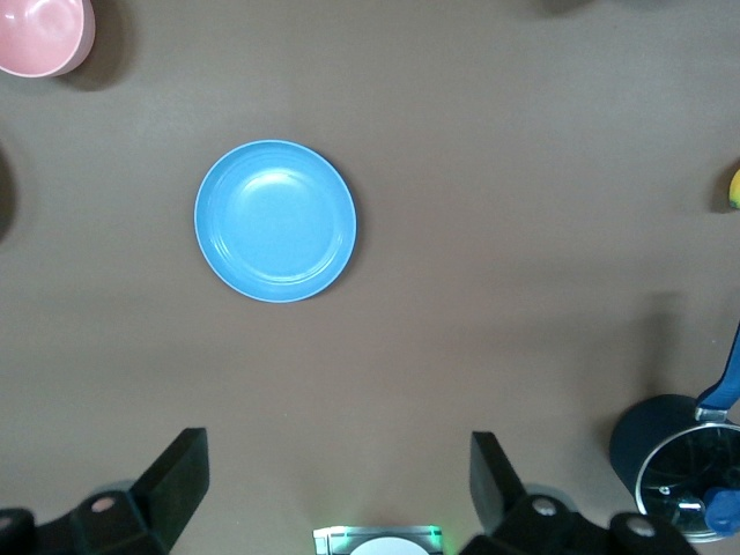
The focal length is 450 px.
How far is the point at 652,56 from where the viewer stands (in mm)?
514

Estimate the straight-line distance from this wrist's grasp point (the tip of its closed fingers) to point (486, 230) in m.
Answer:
0.449

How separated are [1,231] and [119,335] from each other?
0.200m

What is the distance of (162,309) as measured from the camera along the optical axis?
60.5cm

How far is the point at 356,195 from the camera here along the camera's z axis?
22.13 inches

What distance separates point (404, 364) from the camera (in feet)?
2.015

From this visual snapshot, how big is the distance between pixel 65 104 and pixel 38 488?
1.862 ft

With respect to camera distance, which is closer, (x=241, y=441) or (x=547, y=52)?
(x=547, y=52)

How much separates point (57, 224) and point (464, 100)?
0.544 meters

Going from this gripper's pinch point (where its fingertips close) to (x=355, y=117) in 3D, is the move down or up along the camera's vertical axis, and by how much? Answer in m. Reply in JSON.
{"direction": "up", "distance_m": 0.255}

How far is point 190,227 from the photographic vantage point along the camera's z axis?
57.8 centimetres

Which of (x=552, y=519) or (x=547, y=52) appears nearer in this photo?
(x=552, y=519)

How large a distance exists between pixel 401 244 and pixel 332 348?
17.1 centimetres

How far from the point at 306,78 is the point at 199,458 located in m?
0.489

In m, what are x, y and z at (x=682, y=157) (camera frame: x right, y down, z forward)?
(0.377, -0.148, 0.540)

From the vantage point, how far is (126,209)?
574 mm

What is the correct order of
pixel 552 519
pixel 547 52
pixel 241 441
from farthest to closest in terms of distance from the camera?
pixel 241 441
pixel 547 52
pixel 552 519

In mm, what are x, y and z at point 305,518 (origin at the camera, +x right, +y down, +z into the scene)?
(-103, 366, 680)

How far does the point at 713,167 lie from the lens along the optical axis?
541mm

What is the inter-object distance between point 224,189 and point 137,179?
0.385 feet

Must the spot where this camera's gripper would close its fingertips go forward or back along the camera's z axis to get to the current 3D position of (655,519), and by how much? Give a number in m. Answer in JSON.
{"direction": "back", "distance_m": 0.066}

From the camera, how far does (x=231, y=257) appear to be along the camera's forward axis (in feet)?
1.883

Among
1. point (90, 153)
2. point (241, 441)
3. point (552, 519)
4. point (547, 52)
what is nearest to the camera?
point (552, 519)

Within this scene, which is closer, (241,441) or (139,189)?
(139,189)

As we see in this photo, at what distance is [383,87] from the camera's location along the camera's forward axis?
1.740 feet

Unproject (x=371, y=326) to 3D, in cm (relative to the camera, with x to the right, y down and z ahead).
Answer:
(-0.2, 6.3, 60.3)

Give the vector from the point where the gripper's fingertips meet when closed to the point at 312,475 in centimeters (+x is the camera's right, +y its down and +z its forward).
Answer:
(-7.8, 23.1, 49.7)
